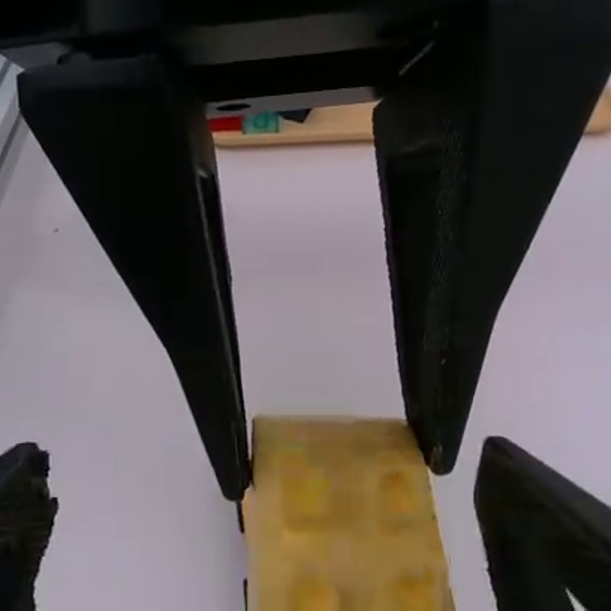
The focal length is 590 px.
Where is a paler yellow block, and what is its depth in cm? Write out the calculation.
Position in the image: (342, 535)
Edges: (244, 514), (435, 514)
Size in pixels = 435 - 244 = 191 px
Physical size ≈ 3.2 cm
Depth = focal length × physical size / size in pixels = 590 × 3.2 / 191 = 9.9 cm
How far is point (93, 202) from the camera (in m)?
0.081
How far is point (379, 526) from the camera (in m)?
0.098
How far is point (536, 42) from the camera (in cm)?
7.3
